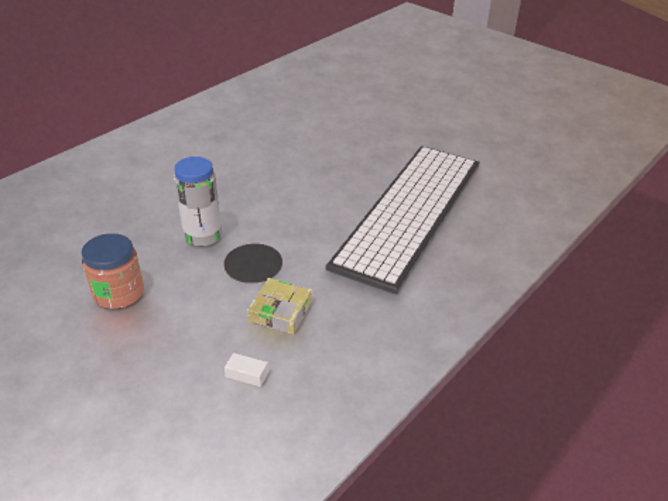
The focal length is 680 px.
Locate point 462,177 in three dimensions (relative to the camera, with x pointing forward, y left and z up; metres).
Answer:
(1.336, -0.253, 0.144)

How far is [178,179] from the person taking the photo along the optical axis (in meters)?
1.109

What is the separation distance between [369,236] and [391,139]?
14.44 inches

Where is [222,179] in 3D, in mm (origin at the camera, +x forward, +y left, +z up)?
(1344, 217, 138)

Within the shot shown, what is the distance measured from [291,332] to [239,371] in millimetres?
116

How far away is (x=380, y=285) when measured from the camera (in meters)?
1.101

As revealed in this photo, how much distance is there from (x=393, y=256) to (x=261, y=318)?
0.257 m

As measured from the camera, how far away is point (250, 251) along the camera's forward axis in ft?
3.837

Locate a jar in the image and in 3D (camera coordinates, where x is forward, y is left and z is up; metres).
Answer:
(112, 270), at (1.016, 0.327, -0.029)

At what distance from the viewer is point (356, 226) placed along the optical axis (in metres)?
1.216

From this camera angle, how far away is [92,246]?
3.391 ft

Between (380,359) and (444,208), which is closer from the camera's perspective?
(380,359)

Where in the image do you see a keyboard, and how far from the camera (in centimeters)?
(404, 220), 122.3 centimeters

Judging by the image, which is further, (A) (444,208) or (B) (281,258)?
(A) (444,208)

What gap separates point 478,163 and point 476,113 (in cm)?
23.6

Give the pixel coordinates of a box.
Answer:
(280,305)

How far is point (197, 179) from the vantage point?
109.6cm

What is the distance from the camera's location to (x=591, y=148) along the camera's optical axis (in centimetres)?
146.0

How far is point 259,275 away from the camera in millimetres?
1123

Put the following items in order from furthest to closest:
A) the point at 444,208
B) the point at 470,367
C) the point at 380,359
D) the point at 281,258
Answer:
1. the point at 470,367
2. the point at 444,208
3. the point at 281,258
4. the point at 380,359

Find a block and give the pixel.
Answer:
[246, 370]
